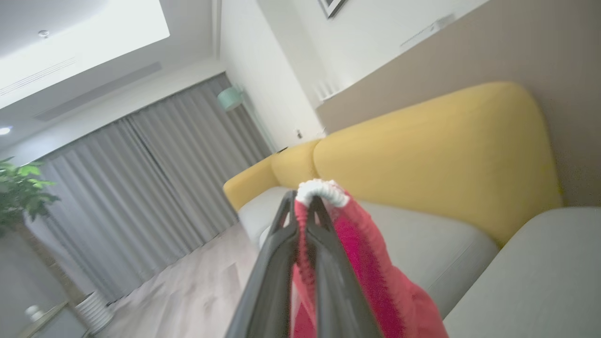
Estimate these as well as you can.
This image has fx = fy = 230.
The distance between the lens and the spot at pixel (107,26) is 1.84 m.
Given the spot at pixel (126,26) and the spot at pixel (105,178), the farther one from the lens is the spot at pixel (105,178).
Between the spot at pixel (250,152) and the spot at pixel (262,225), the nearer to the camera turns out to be the spot at pixel (262,225).
